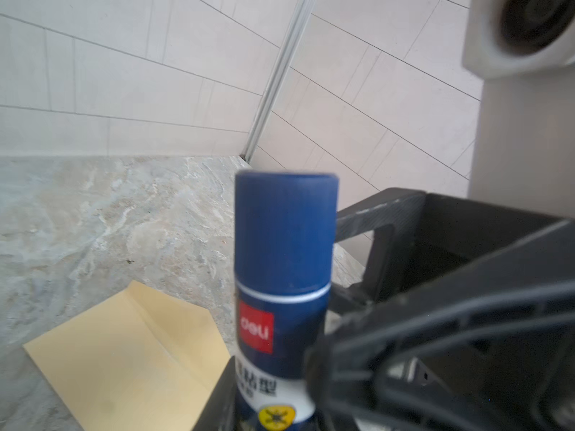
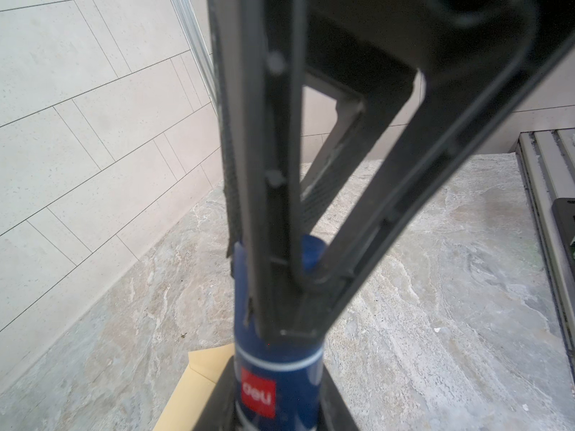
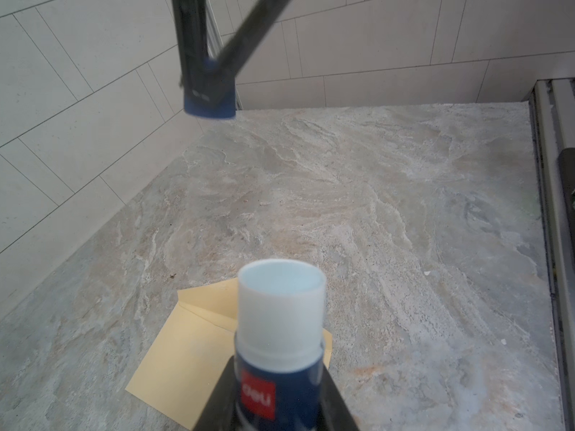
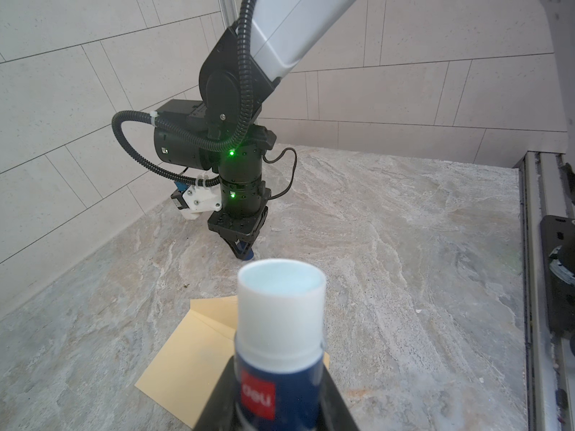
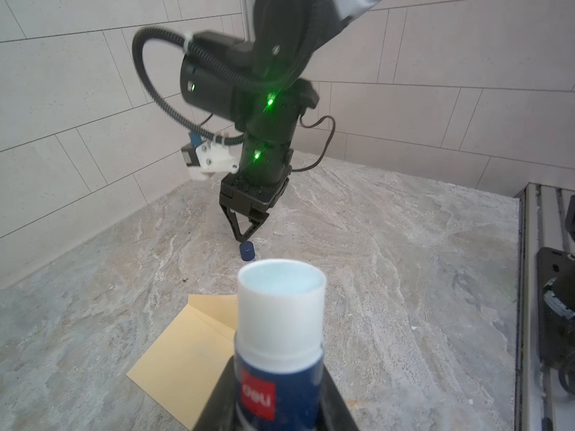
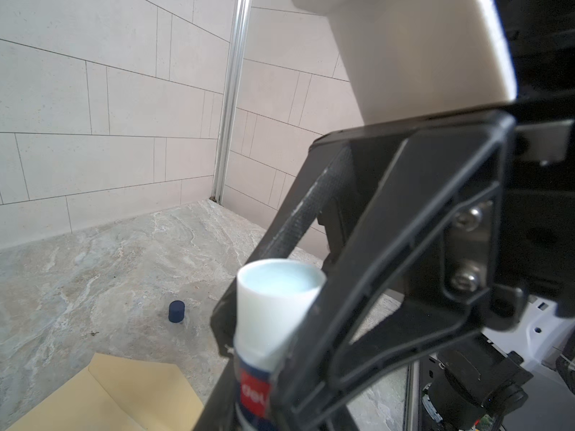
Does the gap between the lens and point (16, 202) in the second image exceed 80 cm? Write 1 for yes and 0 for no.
0
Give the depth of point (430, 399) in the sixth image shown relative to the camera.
36.9 cm
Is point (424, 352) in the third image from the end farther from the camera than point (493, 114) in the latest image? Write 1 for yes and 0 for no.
1
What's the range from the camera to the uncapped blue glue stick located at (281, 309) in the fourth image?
5.4 cm
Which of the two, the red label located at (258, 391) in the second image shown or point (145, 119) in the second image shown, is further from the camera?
point (145, 119) in the second image shown
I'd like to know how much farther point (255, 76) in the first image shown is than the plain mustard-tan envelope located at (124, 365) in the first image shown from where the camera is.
48.9 cm
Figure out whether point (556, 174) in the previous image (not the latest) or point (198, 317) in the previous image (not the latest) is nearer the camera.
point (198, 317) in the previous image (not the latest)
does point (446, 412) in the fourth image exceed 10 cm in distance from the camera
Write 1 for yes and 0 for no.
1
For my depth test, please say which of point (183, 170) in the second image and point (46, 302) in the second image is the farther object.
point (183, 170) in the second image
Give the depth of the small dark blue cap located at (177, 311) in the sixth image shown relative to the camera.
38.2 cm
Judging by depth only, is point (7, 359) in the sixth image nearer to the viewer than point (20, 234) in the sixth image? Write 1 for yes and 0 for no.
1
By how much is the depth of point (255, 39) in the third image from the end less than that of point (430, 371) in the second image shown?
5.6 cm
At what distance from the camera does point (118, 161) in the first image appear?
51.7 cm
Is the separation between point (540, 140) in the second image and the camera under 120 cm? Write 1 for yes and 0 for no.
1
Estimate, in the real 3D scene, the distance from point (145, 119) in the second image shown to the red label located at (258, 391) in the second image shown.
69.3 cm
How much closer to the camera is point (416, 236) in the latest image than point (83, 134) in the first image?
41.5 cm
